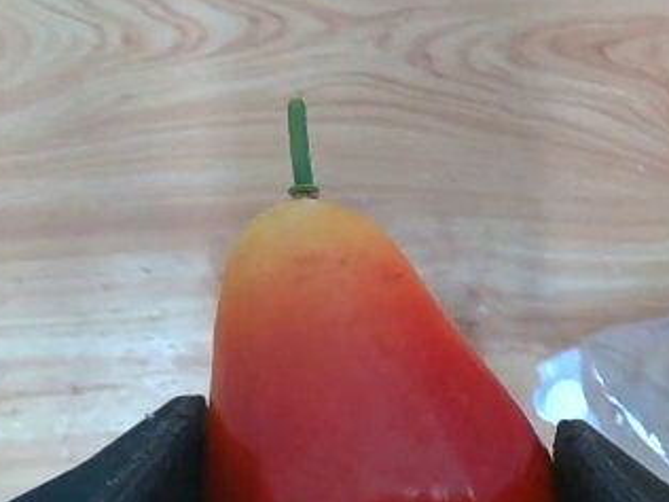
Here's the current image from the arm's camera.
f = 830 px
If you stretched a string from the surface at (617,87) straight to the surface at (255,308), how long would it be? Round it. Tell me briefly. Approximately 24 cm.
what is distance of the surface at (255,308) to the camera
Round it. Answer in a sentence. It's roughly 14 cm from the lens.
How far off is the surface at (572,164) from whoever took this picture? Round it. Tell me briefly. 33 cm.
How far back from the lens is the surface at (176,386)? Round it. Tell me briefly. About 31 cm.
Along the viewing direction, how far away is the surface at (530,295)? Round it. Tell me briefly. 33 cm from the camera.
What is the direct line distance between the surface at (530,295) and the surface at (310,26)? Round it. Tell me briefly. 13 cm or so.
